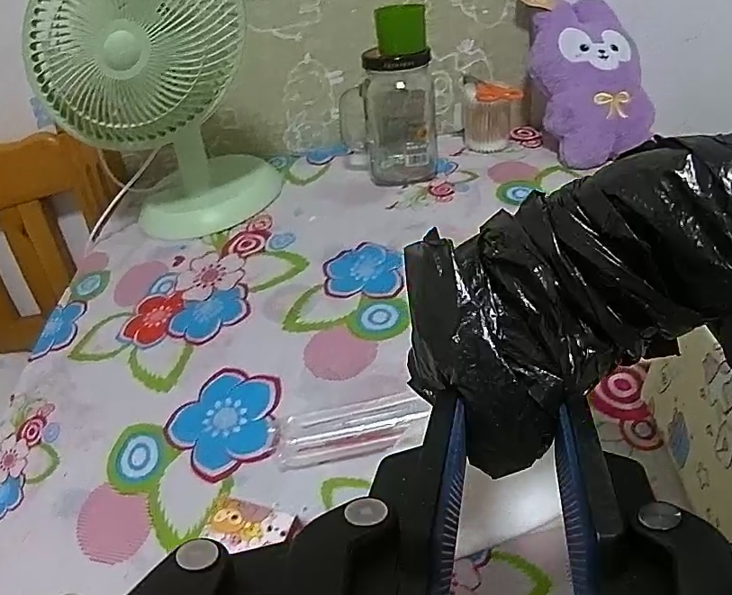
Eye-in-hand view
Question: Tell me how far into the scene the spot at pixel <671, 308> sits, measured from the camera. Use cm. Roughly is fine.
Answer: 10 centimeters

Question: Measure the spot at pixel <625, 40> to the spot at pixel <676, 319>, straight line. Use cm. Roughly is fine.
Answer: 60 centimeters

Question: At what distance from the camera does the spot at pixel <298, 265> appear, in cm? Roughly is fine.
Answer: 49 centimeters

Question: Tell me the distance from the camera to the spot at pixel <676, 319>. Use cm. Roughly is fine.
Answer: 10 centimeters

Question: What depth would a depth sensor at the camera report for the spot at pixel <314, 553>, in cm? Roughly is fine.
Answer: 7 centimeters

Question: Given the spot at pixel <625, 40> and the spot at pixel <273, 495>, return the one closer to the camera.
Answer: the spot at pixel <273, 495>

Question: For this image, determine the depth of the spot at pixel <638, 379>. Use cm. Roughly is fine.
Answer: 32 centimeters

Question: How far is the spot at pixel <298, 265> away from the spot at pixel <314, 553>, in cm? Roughly is fine.
Answer: 42 centimeters

